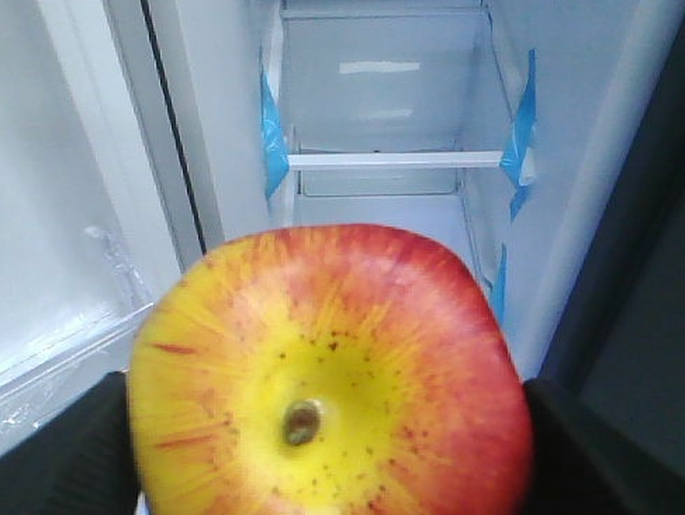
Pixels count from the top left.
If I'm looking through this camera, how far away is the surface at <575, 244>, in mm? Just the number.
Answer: 695
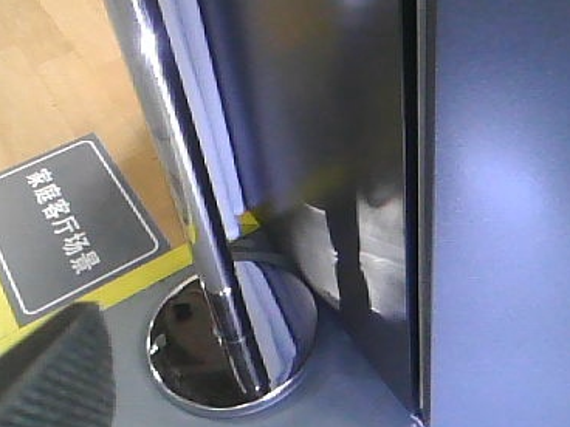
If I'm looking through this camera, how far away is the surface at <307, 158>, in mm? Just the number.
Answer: 1093
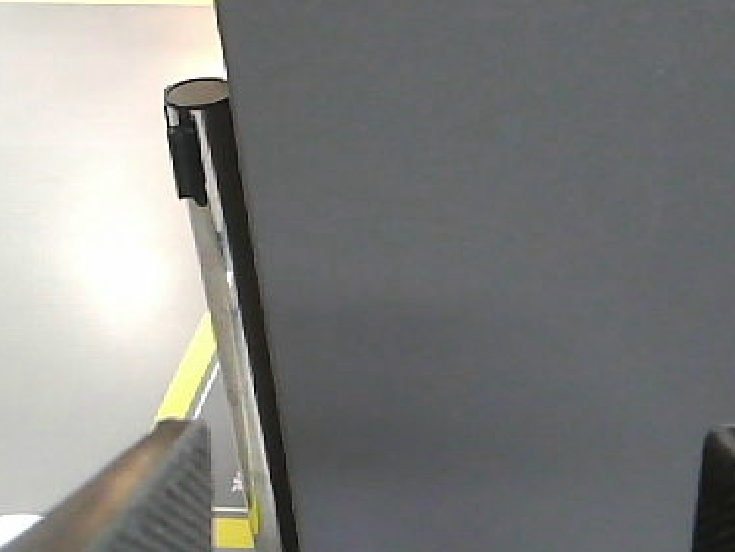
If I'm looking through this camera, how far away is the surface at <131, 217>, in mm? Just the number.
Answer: 2449
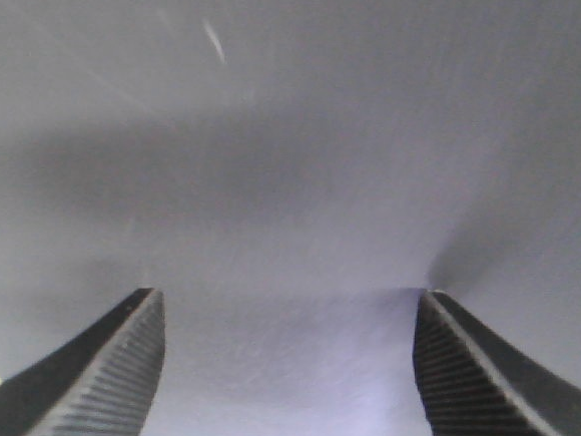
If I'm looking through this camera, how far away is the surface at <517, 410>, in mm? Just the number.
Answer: 74
